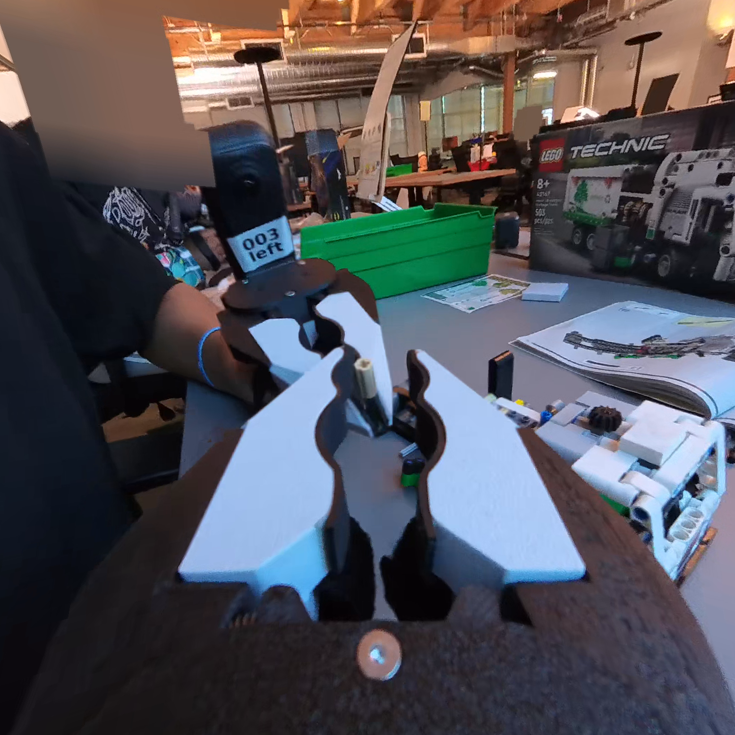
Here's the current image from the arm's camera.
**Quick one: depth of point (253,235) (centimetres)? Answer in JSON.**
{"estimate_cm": 24.7}

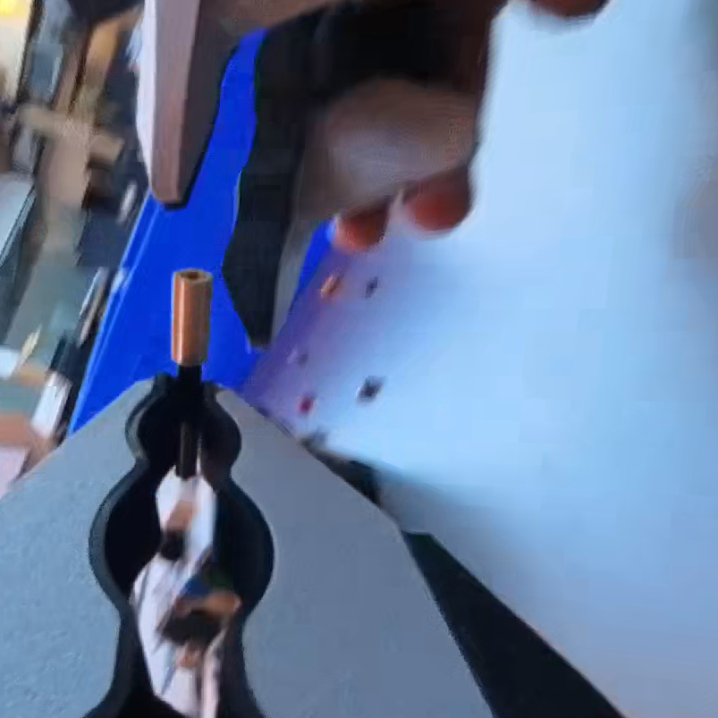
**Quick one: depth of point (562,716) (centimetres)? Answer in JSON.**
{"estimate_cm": 7.4}

